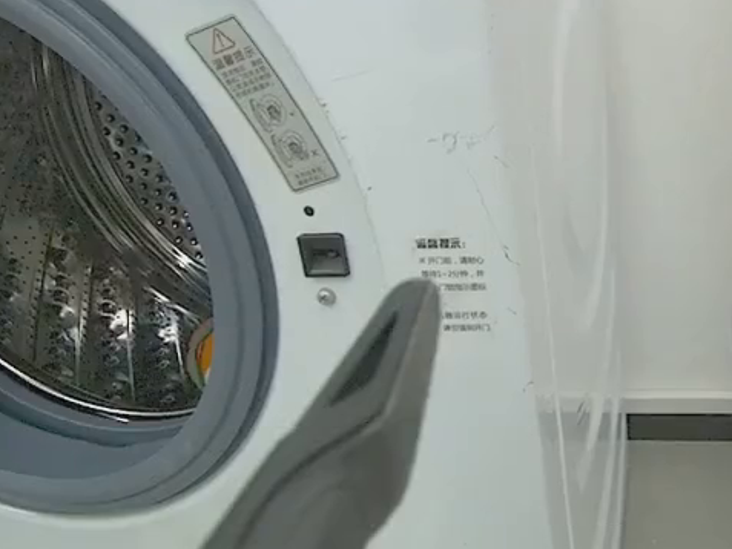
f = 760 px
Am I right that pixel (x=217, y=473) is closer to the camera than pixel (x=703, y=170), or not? yes
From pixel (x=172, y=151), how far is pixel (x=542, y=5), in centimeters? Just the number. 19.4
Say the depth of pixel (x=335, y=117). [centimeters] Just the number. 32.6
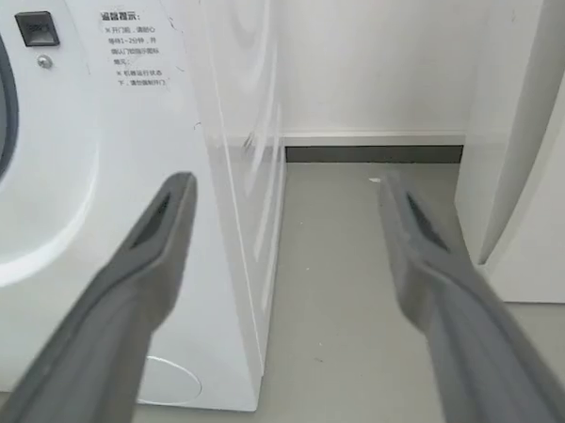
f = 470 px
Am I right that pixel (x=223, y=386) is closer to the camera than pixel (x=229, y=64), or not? no
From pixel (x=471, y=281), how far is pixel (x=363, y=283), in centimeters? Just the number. 64.7
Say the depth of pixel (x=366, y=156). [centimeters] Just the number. 92.9
